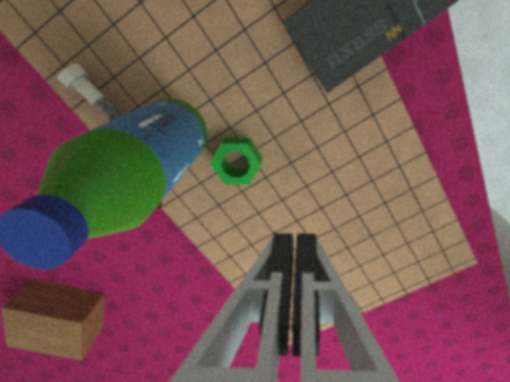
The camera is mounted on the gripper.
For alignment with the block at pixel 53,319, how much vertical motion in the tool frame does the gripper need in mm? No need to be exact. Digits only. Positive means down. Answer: +199
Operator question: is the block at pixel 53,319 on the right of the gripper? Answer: no
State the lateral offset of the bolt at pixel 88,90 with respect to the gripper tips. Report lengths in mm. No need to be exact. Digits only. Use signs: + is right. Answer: -173
